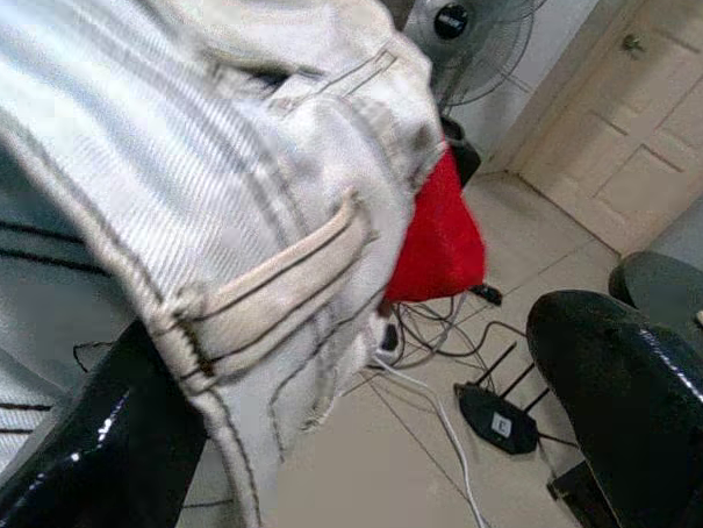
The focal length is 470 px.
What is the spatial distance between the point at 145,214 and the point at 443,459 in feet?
3.124

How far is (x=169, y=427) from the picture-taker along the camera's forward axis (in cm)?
6.6

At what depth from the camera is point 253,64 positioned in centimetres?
14.2

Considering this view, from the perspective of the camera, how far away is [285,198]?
3.77 inches

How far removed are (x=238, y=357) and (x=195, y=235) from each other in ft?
0.073

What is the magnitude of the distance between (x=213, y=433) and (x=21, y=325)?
44 mm

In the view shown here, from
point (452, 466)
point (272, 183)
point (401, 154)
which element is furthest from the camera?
point (452, 466)

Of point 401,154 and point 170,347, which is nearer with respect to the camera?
point 170,347

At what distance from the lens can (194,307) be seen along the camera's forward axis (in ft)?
0.230

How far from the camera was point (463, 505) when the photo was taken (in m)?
0.889

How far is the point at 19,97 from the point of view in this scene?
0.077m

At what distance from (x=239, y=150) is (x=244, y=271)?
0.025 m

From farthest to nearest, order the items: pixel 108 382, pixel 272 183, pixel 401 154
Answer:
pixel 401 154, pixel 272 183, pixel 108 382

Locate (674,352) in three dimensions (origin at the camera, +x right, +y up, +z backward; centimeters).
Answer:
(4.7, -1.3, -6.8)

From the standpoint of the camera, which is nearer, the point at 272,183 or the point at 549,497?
the point at 272,183

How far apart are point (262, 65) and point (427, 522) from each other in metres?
0.900

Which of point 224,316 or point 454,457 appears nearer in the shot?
point 224,316

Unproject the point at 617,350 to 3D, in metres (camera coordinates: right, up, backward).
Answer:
(0.042, -0.014, -0.074)

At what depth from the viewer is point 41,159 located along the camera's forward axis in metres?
0.074

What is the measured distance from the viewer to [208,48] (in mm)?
131

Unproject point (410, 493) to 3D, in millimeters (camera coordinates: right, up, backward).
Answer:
(109, -425, -869)

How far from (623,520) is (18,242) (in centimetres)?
10.9

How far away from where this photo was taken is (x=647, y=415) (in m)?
0.067
